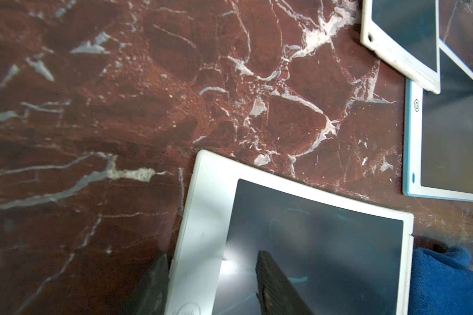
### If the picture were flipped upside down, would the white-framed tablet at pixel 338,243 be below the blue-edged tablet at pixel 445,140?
no

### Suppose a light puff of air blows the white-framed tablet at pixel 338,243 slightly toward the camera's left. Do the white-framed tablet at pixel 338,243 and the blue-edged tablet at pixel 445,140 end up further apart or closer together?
further apart

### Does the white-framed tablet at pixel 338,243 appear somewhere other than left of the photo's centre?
yes

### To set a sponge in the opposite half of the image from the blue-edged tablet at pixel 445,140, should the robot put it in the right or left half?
left

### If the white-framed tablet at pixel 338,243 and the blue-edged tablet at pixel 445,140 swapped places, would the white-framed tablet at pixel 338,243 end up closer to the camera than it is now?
no

